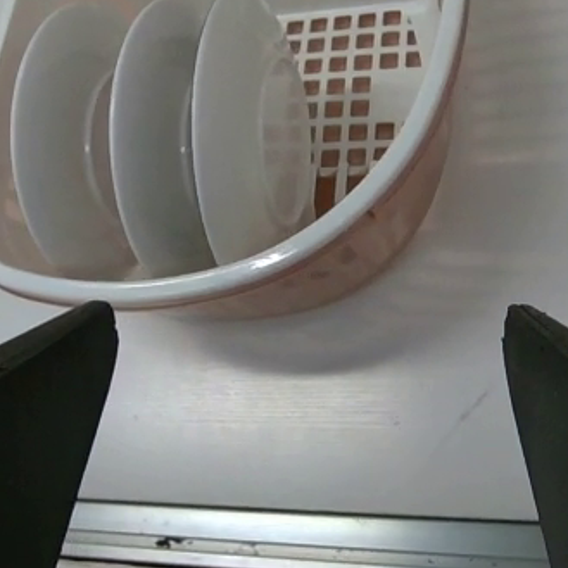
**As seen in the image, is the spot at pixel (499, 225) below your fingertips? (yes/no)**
No.

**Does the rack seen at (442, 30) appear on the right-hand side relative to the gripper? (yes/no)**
yes

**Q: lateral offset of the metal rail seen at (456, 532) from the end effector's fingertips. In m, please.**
It's 0.087 m right.

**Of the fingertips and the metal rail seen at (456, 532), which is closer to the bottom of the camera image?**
The metal rail seen at (456, 532) is closer to the bottom edge than the fingertips.

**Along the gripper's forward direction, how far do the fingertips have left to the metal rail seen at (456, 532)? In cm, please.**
5.3 cm or so.

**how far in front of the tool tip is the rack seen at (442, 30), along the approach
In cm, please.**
I'd say 24.9 cm.

